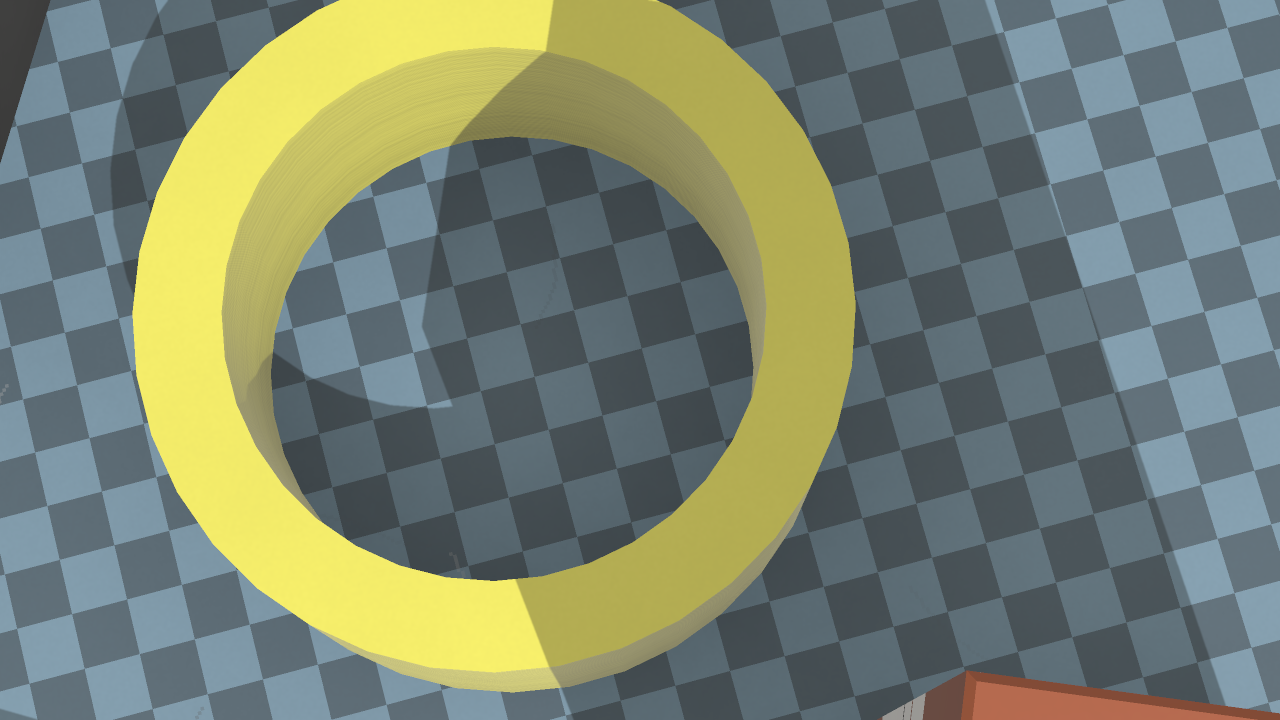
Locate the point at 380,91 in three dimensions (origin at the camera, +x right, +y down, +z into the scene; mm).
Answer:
(-38, -39, 379)

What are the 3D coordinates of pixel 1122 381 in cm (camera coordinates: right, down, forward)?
(7.6, 0.3, 41.1)

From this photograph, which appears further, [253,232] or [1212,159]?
[1212,159]

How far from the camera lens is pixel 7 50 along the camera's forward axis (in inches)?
16.03

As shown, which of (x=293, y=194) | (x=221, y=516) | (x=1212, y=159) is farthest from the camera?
(x=1212, y=159)

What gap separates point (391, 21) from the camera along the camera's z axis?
372 mm

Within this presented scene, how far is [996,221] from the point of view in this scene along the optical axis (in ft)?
1.365

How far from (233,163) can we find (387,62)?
26 millimetres

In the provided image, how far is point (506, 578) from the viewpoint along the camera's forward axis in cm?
40.6

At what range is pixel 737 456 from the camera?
0.361 metres

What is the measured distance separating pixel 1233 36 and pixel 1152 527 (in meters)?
0.081

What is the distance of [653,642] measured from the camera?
14.71 inches

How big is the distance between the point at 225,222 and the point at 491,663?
72 mm

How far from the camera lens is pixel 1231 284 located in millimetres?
414

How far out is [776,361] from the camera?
363 millimetres

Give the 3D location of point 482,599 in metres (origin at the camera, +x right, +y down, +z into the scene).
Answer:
(-0.022, 0.033, 0.357)

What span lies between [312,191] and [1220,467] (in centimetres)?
14.7

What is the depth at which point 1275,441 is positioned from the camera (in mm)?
409

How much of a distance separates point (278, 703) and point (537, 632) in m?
0.064

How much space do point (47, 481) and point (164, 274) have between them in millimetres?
59

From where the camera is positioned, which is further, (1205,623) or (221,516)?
(1205,623)

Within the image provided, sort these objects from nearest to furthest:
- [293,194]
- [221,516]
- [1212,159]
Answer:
[221,516] → [293,194] → [1212,159]
